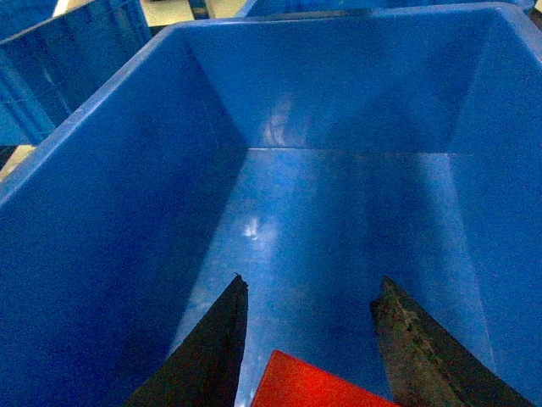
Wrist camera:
<question>How far are the red block @ 318,388 and the point at 58,22 from each other, in mm?</question>
<answer>673</answer>
<question>distance from camera to the point at 91,41, in mm?</question>
<answer>609</answer>
<question>Is the red block @ 318,388 more distant from the camera than 100mm?</question>
<answer>No.</answer>
<question>The point at 182,200: less than 200mm from camera?</question>
<answer>No.</answer>
<question>Taking depth into account, what's the distance between the point at 494,281 and the point at 224,259, in mm?</question>
<answer>247</answer>
<question>Tell me the distance between the camera and the point at 194,371. Give it in mm.</question>
<answer>64</answer>
